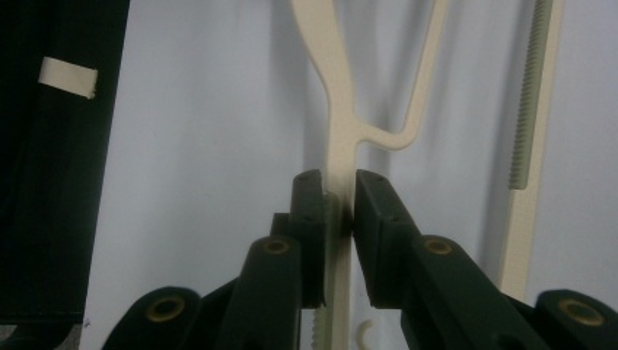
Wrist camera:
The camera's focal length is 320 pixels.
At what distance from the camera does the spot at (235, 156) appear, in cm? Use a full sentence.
The spot at (235, 156) sits 15.1 cm from the camera.

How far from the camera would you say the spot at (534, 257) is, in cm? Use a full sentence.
In this image, the depth of the spot at (534, 257) is roughly 12.4 cm.

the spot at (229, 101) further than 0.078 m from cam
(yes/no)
yes

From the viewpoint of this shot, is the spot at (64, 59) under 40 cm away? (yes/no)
yes

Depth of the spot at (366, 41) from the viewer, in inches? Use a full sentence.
The range from the camera to the spot at (366, 41) is 6.3 in.

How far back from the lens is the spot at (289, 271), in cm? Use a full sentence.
The distance from the camera to the spot at (289, 271) is 6.1 cm.

